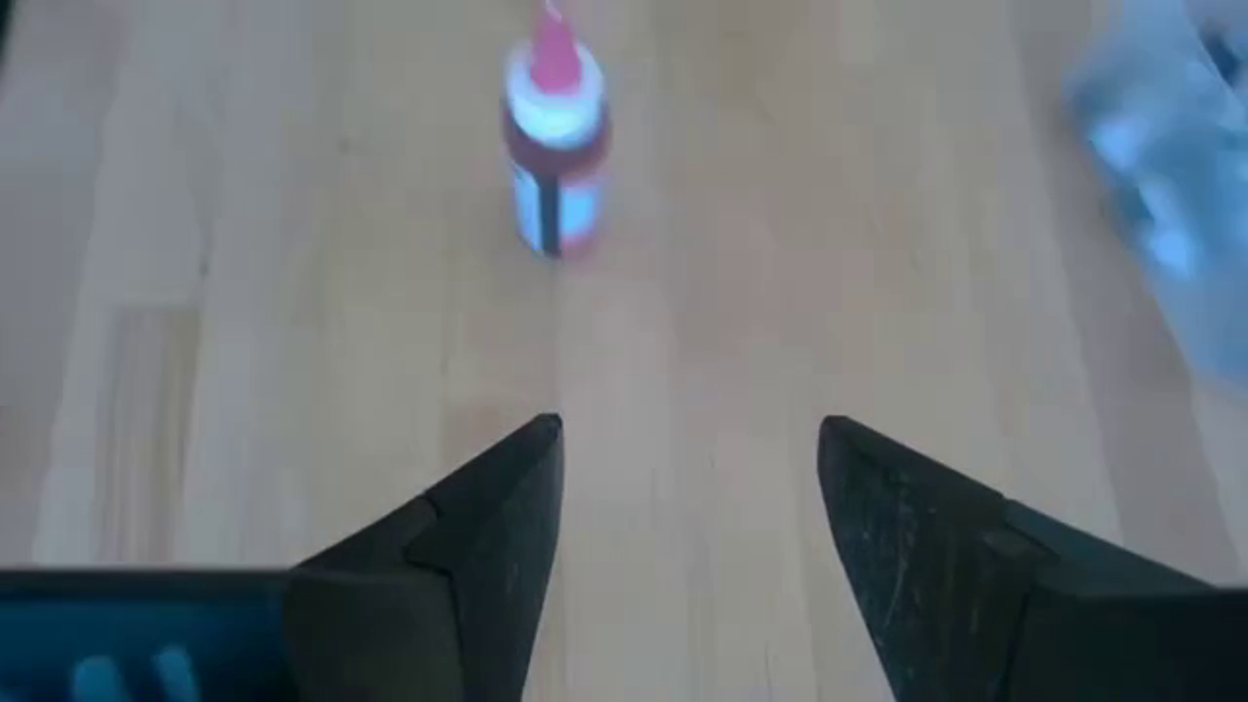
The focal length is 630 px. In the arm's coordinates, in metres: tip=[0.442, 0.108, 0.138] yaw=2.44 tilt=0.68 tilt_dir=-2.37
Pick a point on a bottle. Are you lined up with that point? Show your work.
Bottle: at (556, 123)
Spot straight below the gripper: (619, 508)
Offset right in the picture ≈ -0.027 m
Offset up in the picture ≈ 0.102 m
Picture right, in the arm's axes = (cos(yaw), sin(yaw)) = (cos(2.44), sin(2.44)) = (-0.764, 0.645)
Picture up, in the arm's axes = (-sin(yaw), cos(yaw)) = (-0.645, -0.764)
Move = offset right × picture right + offset up × picture up = -0.027 × (-0.764, 0.645) + 0.102 × (-0.645, -0.764) = (-0.045, -0.095) m
Goal = tip + move = (0.442, 0.108) + (-0.045, -0.095) = (0.397, 0.013) m
Length of the move = √((-0.045)² + (-0.095)²) = 0.105 m
Lined up (within 0.02 m)? 0.105 ≥ 0.02, so no
